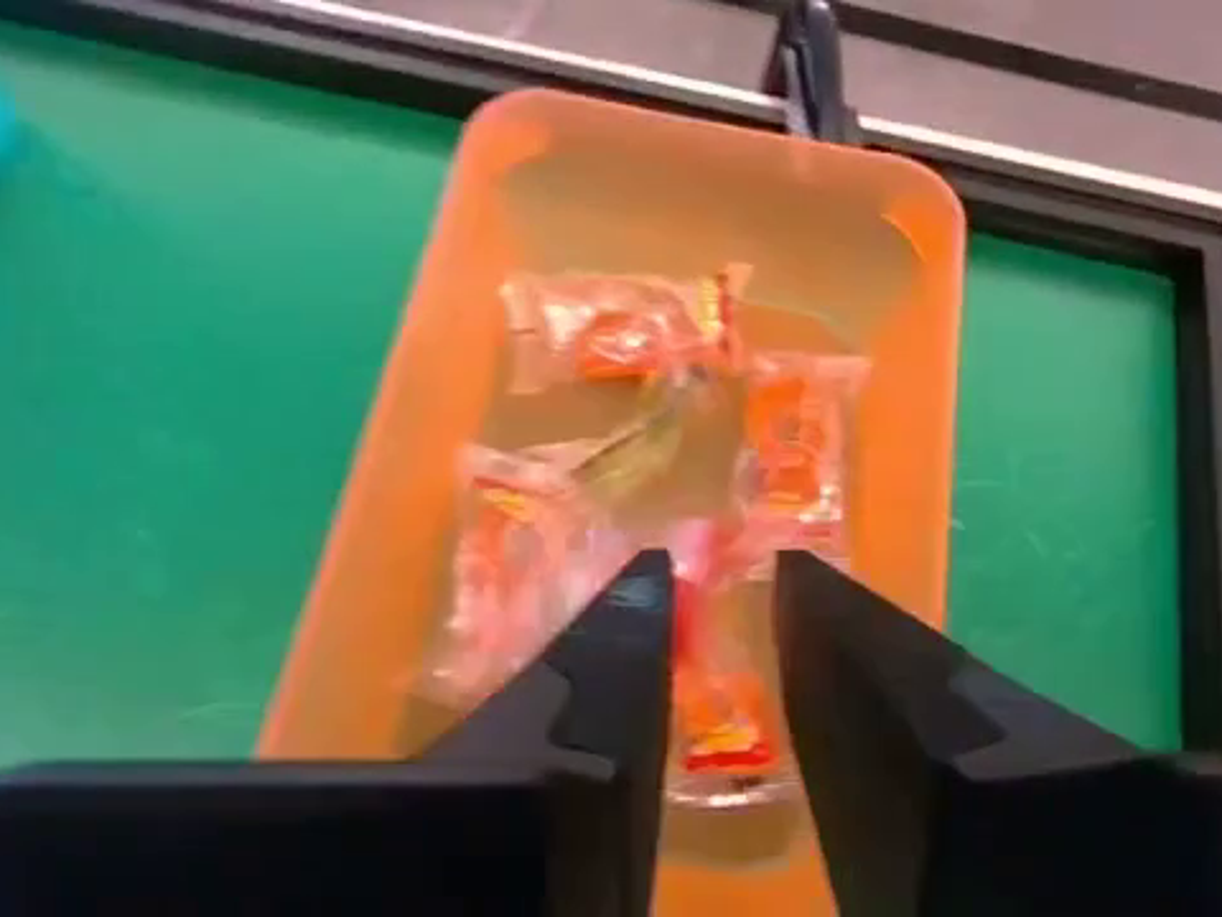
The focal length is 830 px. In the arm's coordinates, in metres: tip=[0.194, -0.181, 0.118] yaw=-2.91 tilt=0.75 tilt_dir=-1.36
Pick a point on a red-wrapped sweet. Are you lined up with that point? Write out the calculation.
Red-wrapped sweet: at (714, 683)
Going straight down, the gripper lands at: (695, 699)
Error right in the picture: about 0.005 m
Error up in the picture: about 0.004 m
Picture right, in the arm's axes = (cos(yaw), sin(yaw)) = (cos(-2.91), sin(-2.91)) = (-0.973, -0.230)
Picture up, in the arm's axes = (-sin(yaw), cos(yaw)) = (0.230, -0.973)
Move = error right * picture right + error up * picture up = 0.005 * (-0.973, -0.230) + 0.004 * (0.230, -0.973) = (-0.004, -0.005) m
Goal = tip + move = (0.194, -0.181) + (-0.004, -0.005) = (0.190, -0.186) m
Length of the move = sqrt((-0.004)^2 + (-0.005)^2) = 0.006 m
Lined up (within 0.02 m)? 0.006 < 0.02, so yes
